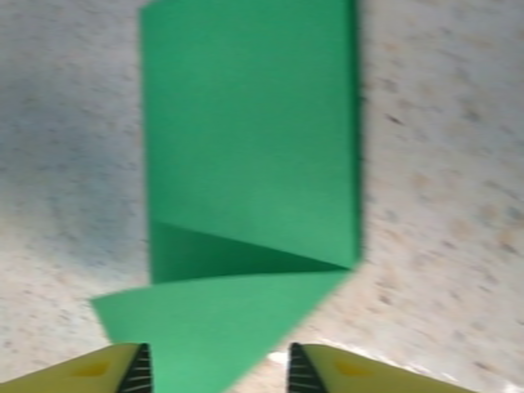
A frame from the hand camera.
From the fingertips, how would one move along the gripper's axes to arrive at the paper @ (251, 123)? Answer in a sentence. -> The fingertips will meet the paper @ (251, 123) after a gripper-frame move of 0.012 m to the right, 0.010 m up and 0.104 m forward.
